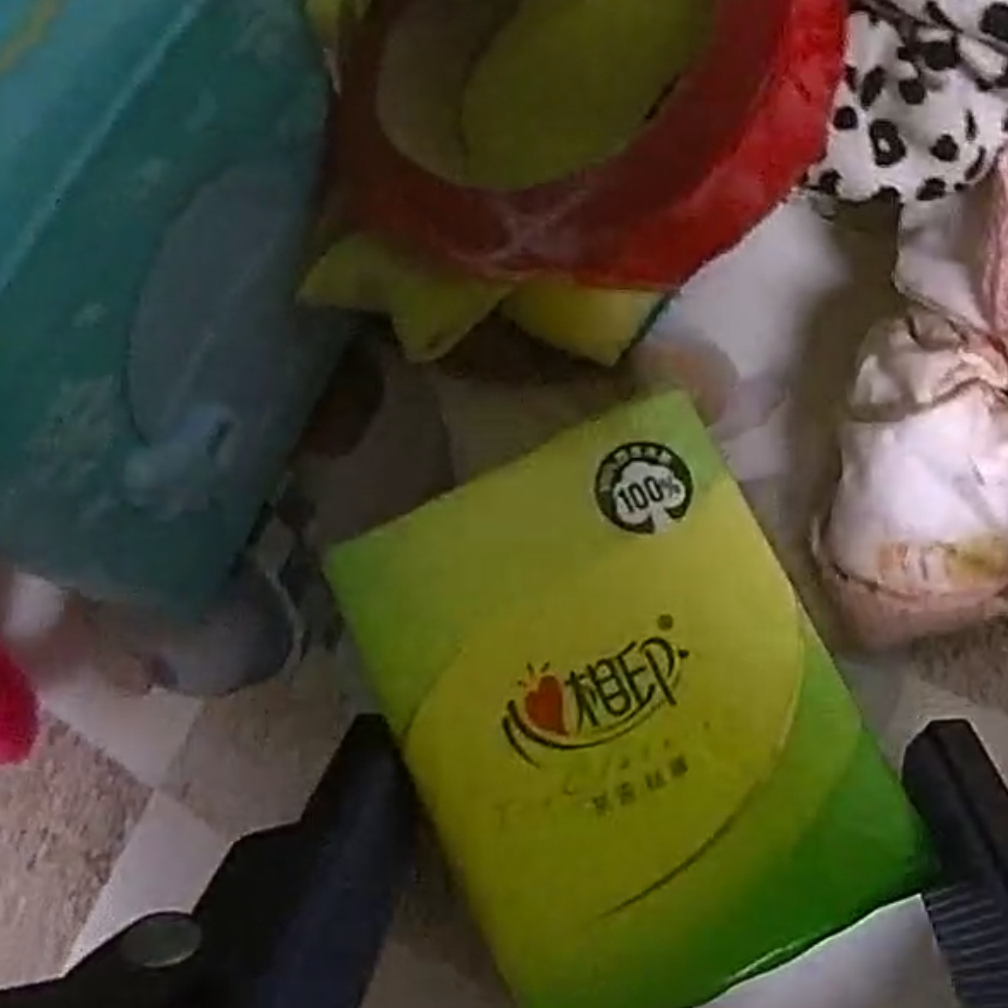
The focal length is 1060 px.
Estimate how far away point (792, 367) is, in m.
0.153
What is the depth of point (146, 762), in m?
0.134
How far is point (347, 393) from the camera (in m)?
0.154
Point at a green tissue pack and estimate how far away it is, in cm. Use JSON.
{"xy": [645, 763], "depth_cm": 10.5}
